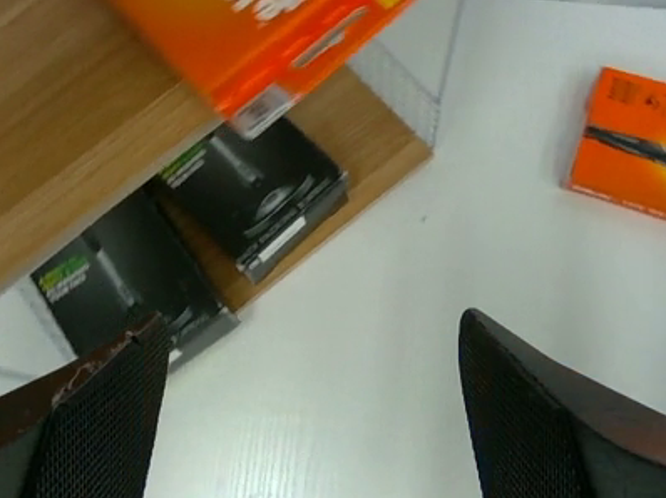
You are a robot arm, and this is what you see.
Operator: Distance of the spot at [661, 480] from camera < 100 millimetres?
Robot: Yes.
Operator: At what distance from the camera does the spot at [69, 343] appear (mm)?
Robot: 423 millimetres.
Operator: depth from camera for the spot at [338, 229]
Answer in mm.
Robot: 498 millimetres.
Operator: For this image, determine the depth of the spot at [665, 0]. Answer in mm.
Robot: 548 millimetres.
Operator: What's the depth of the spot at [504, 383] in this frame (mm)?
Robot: 111 millimetres.
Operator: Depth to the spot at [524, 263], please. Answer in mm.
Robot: 492 millimetres.
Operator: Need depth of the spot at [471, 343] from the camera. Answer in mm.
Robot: 135 millimetres.
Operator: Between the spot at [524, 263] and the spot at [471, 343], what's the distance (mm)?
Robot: 375 millimetres.
